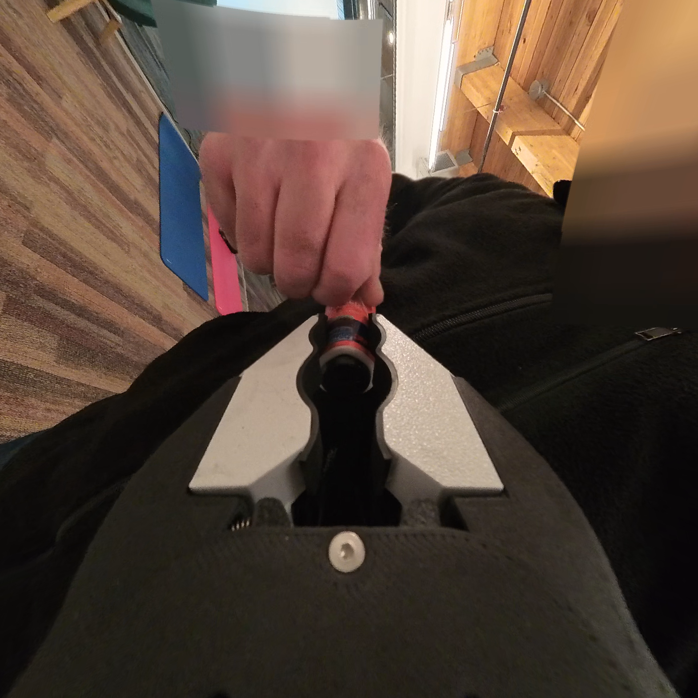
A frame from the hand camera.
pixel (665,468)/pixel (7,173) closer to camera: pixel (665,468)
pixel (446,130) depth (from camera): 3728 millimeters
distance from pixel (665,468) to pixel (446,130): 4700 millimeters
